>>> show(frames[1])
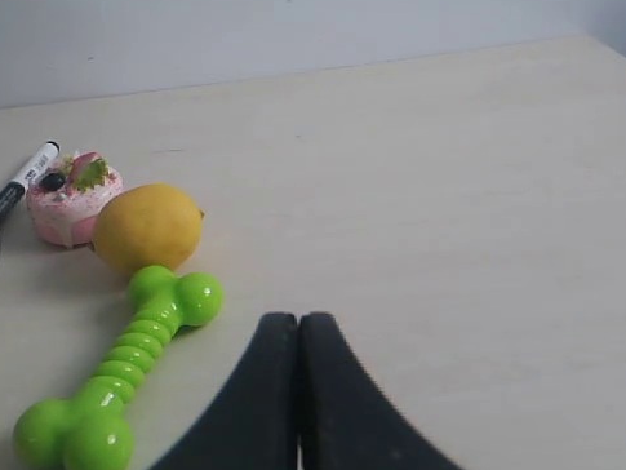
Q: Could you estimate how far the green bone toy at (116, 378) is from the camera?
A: Approx. 322 mm
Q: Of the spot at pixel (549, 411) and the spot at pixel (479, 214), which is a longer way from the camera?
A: The spot at pixel (479, 214)
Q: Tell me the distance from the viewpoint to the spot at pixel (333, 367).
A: Approx. 96 mm
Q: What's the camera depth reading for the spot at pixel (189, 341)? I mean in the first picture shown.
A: Approx. 371 mm
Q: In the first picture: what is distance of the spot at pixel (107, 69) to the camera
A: Approx. 642 mm
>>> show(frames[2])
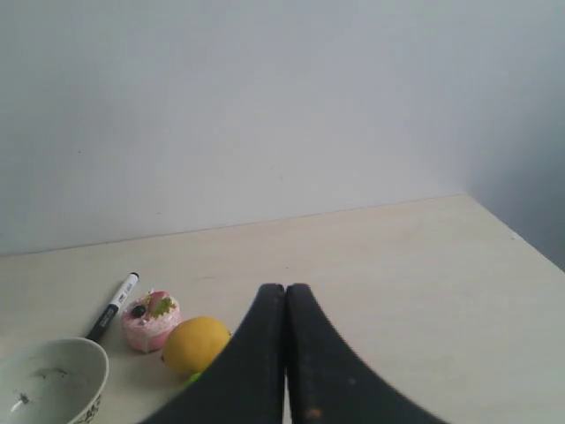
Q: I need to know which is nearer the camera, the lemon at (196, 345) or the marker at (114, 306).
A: The lemon
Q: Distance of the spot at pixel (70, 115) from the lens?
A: Approx. 624 mm
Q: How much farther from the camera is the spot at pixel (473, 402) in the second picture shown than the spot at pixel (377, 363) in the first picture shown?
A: 61 mm
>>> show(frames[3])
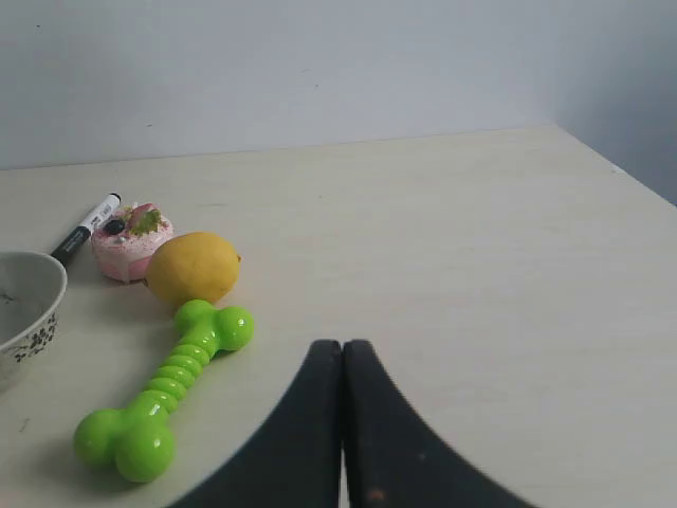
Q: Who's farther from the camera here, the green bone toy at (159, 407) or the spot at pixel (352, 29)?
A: The spot at pixel (352, 29)
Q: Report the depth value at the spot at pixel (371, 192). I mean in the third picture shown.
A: Approx. 576 mm
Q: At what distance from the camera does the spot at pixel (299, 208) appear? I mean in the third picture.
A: Approx. 546 mm
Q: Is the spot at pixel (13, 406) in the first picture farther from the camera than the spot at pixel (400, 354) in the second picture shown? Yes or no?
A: No
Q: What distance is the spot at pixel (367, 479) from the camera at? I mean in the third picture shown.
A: Approx. 67 mm
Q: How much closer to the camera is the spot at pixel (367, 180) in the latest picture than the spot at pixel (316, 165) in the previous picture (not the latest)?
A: 115 mm
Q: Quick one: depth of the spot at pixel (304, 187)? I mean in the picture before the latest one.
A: Approx. 730 mm
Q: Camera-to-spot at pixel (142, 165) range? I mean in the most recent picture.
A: Approx. 644 mm
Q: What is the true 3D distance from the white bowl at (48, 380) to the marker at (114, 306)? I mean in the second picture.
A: Approx. 121 mm
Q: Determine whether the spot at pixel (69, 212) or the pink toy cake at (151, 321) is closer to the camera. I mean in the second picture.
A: The pink toy cake at (151, 321)
